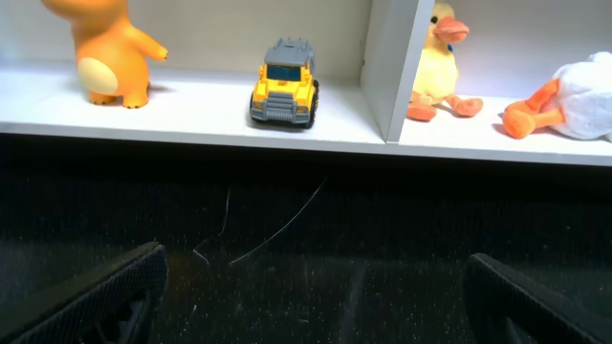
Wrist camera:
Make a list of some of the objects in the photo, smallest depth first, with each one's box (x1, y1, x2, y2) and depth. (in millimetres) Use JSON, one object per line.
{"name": "yellow toy truck", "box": [250, 38, 319, 129], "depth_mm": 281}
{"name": "orange dinosaur figurine", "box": [42, 0, 168, 109], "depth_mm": 297}
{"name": "white plush toy", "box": [503, 53, 612, 140], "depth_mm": 301}
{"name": "yellow plush duck", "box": [407, 3, 483, 121], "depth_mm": 341}

